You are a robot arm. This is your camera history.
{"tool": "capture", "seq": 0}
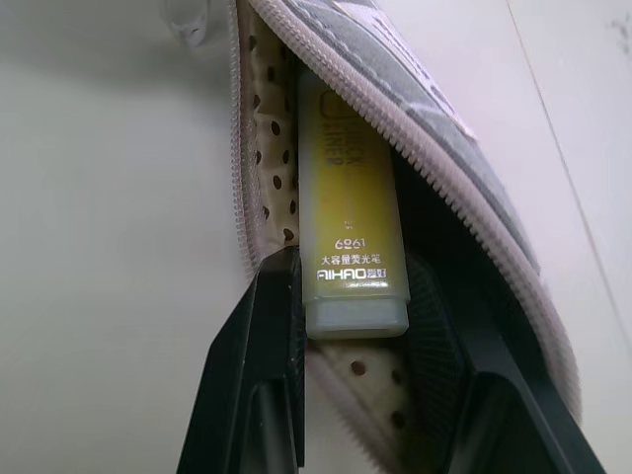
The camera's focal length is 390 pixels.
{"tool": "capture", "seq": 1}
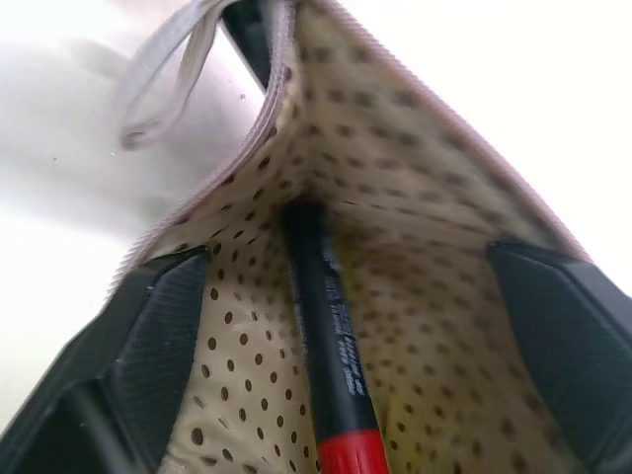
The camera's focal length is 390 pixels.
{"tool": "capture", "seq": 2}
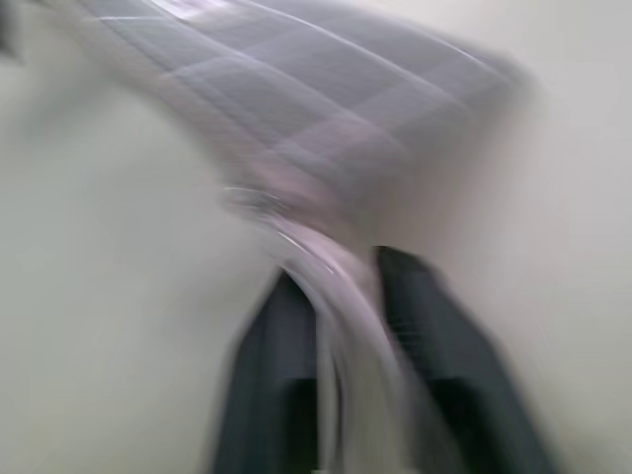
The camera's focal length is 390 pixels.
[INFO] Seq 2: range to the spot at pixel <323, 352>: 0.063 m
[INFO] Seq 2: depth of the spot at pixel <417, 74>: 0.133 m
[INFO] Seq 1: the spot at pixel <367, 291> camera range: 0.135 m
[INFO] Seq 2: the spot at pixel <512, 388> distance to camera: 0.062 m
